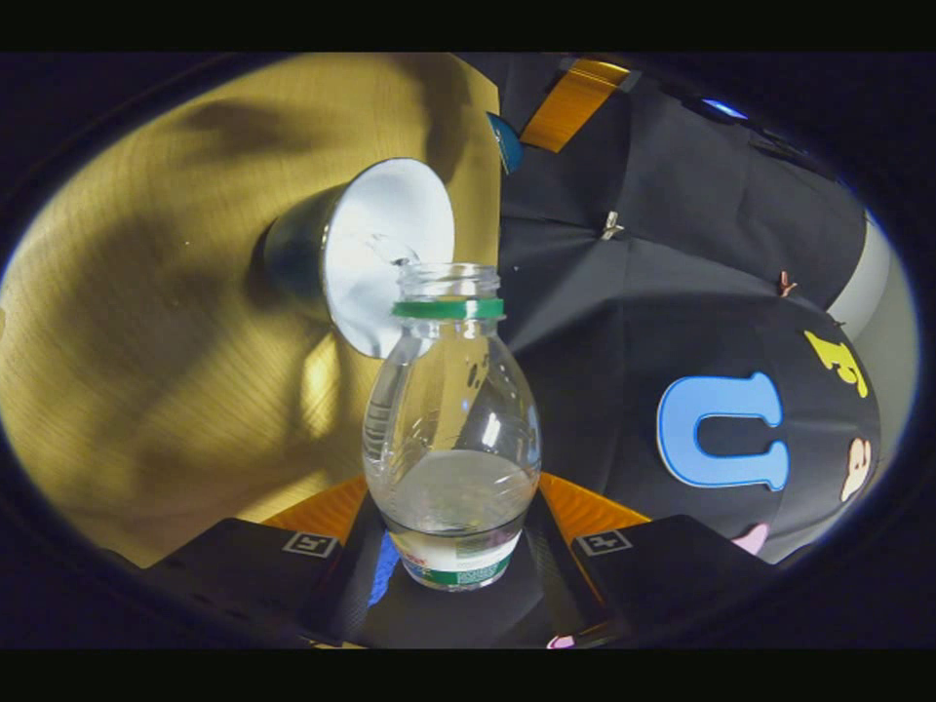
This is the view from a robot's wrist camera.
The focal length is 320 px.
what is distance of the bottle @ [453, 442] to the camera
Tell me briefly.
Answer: Approximately 9.4 centimeters.
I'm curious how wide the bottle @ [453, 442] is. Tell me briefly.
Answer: About 5.8 centimeters.
